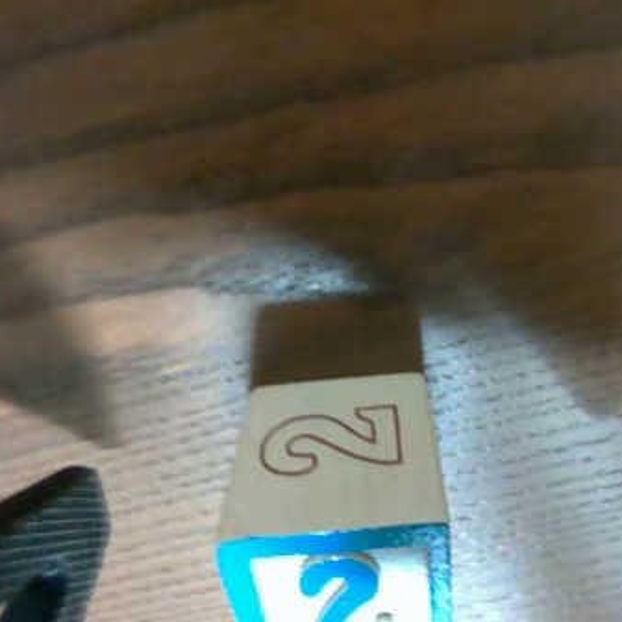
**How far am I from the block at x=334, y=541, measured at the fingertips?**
0.9 in

